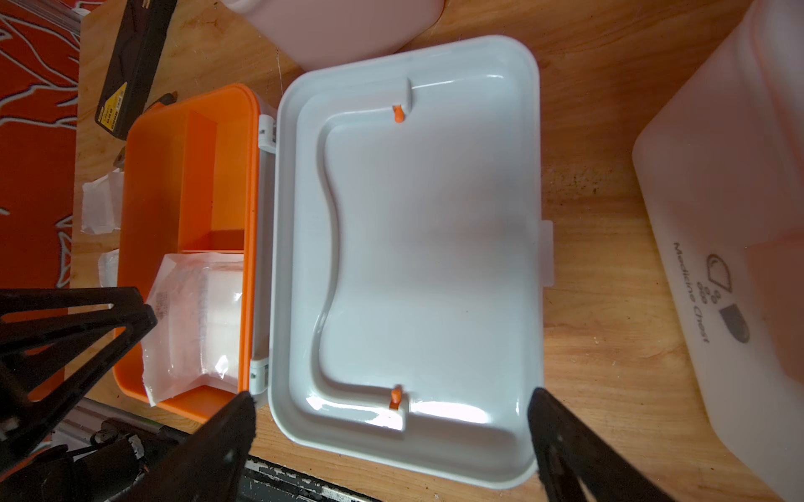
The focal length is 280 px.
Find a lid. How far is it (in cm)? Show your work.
Position in the image: (414, 237)
Opposite edges: (273, 253), (551, 264)
Size in pixels = √((551 - 273)² + (264 - 253)²) = 278 px
True size ≈ 16.7 cm
Distance from the camera = focal length × true size / size in pixels = 280 × 16.7 / 278 = 16.8 cm
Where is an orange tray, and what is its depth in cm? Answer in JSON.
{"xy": [191, 185], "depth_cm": 23.4}
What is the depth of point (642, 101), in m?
0.21
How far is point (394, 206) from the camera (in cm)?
18.6
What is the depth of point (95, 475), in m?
0.37
